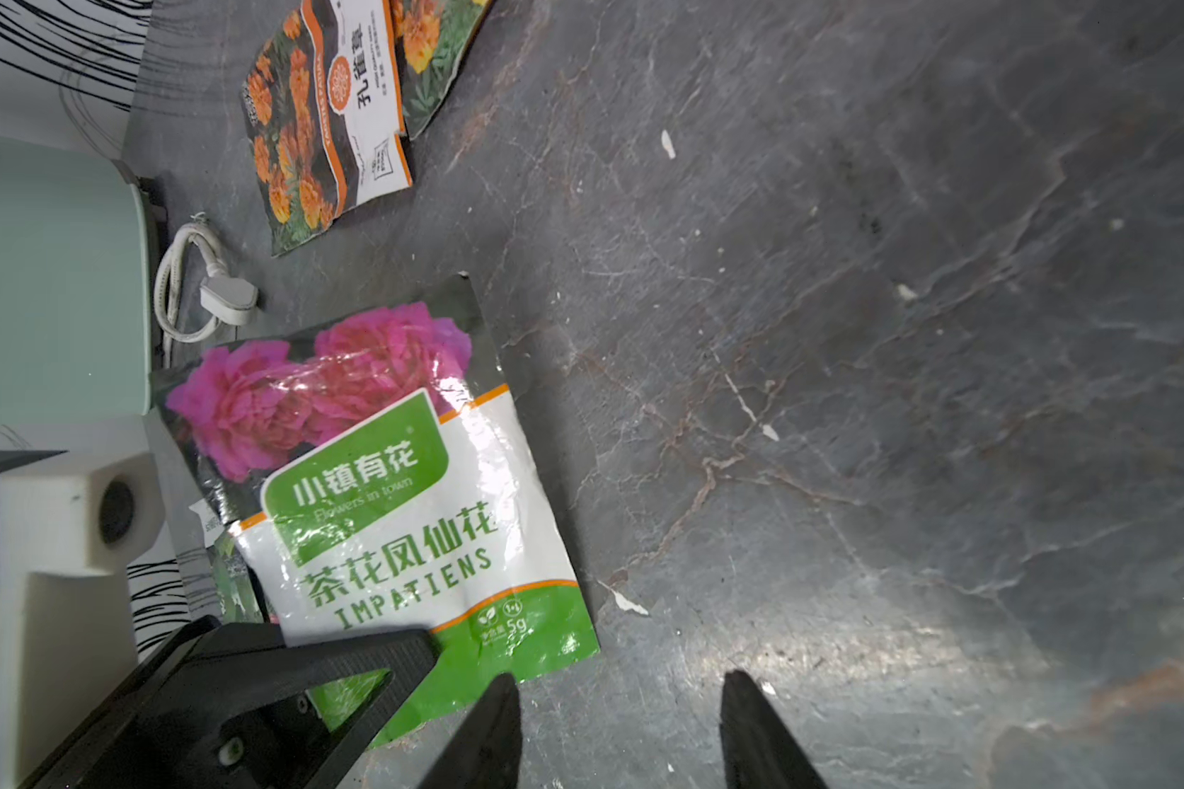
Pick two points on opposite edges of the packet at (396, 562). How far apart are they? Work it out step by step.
Real size ~ 14.4 cm
Opposite edges: (307, 330), (453, 710)
Apparent size = sqrt((453 - 307)**2 + (710 - 330)**2) = 407 px
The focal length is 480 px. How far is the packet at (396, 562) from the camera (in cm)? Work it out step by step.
Depth = focal length * real size / apparent size = 480 * 14.4 / 407 = 17.0 cm
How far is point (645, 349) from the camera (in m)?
0.164
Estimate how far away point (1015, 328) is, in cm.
10.7
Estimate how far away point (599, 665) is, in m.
0.196
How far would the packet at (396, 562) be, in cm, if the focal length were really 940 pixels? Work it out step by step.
Depth = focal length * real size / apparent size = 940 * 14.4 / 407 = 33.3 cm
